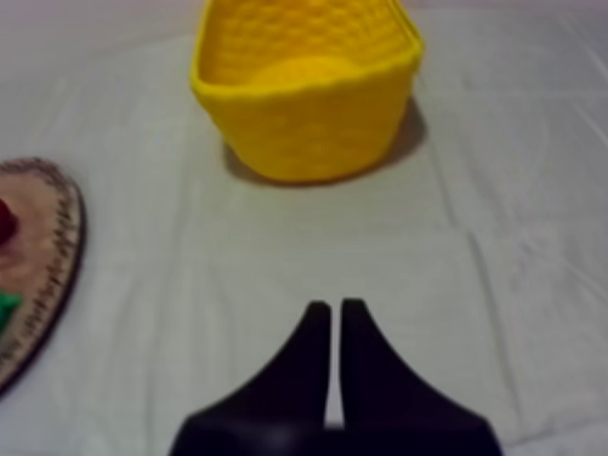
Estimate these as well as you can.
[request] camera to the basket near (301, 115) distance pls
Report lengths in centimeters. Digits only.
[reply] 32.9
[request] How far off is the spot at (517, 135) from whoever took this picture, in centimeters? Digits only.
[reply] 40.4
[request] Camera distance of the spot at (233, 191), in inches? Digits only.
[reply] 16.0
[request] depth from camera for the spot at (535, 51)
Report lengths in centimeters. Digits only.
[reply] 49.1
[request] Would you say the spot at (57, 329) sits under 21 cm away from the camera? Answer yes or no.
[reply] No
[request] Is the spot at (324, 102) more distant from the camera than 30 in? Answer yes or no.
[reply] No
